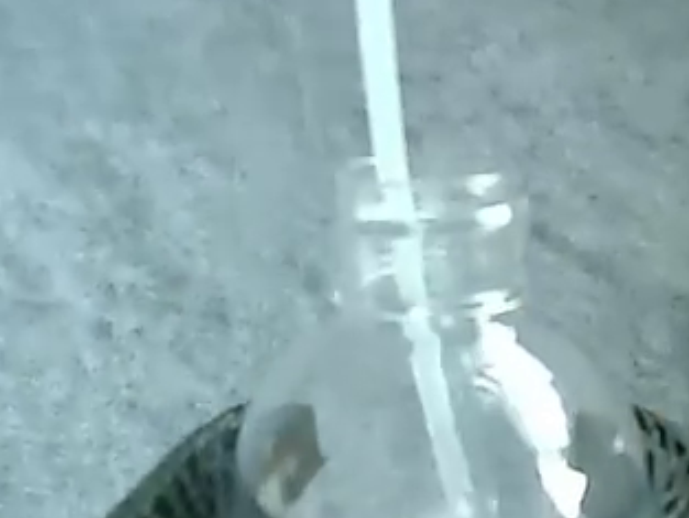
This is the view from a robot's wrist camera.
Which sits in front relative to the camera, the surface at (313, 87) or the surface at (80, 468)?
The surface at (80, 468).
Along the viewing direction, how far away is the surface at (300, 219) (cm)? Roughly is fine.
26 centimeters.
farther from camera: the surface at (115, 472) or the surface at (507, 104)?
The surface at (507, 104).
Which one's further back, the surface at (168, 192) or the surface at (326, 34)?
The surface at (326, 34).
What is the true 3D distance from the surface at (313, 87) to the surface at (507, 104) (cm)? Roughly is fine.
6 centimeters.
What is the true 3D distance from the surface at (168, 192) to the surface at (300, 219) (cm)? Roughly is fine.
3 centimeters.
